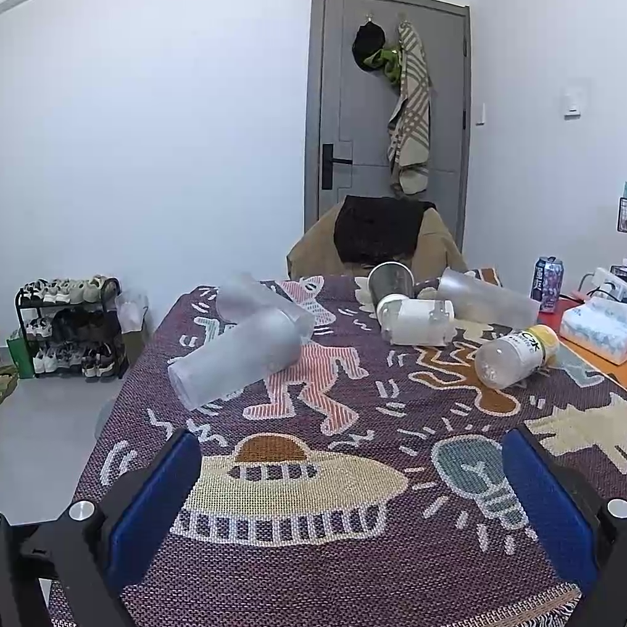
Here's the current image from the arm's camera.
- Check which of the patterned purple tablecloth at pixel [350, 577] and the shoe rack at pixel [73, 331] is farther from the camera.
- The shoe rack
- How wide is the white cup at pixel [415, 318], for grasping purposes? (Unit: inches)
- Roughly 2.7 inches
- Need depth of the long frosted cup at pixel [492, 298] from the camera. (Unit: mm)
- Roughly 656 millimetres
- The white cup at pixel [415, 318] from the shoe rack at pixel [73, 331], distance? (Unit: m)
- Roughly 1.943 metres
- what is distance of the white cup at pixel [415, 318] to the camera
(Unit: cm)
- Roughly 54.7 centimetres
